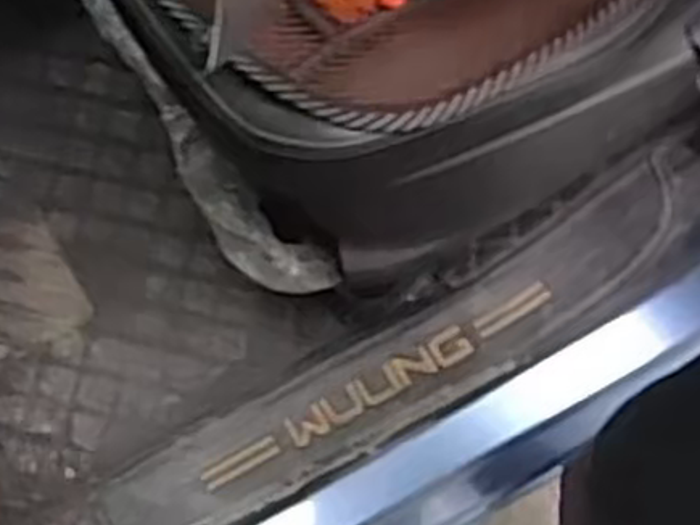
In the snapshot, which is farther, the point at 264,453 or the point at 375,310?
the point at 375,310

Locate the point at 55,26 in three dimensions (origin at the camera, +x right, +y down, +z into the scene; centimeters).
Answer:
(-27.7, -22.2, 107.2)

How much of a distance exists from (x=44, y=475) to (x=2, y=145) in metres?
0.315

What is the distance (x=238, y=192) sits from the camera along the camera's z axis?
91.2cm

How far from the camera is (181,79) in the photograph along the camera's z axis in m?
0.711

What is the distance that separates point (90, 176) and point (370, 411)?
348 mm

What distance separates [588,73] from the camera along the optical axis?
0.749 meters

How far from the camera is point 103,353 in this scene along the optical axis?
3.309 ft

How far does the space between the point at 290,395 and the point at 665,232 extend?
13.06 inches

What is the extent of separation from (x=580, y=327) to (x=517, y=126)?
252 millimetres

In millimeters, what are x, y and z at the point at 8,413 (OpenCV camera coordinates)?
(-299, 132, 983)

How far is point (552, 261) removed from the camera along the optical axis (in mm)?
982

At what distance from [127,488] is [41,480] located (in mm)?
109

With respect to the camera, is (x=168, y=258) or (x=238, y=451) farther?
(x=168, y=258)

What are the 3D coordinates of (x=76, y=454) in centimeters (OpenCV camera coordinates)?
(-23.7, 16.7, 97.7)

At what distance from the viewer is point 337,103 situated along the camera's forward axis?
692 millimetres

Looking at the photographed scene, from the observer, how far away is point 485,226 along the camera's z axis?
89.3 cm

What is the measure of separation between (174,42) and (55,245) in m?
0.398

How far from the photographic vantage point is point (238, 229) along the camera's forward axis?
2.937 ft

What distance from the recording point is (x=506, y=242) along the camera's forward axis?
994mm

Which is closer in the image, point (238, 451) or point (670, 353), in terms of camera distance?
point (238, 451)
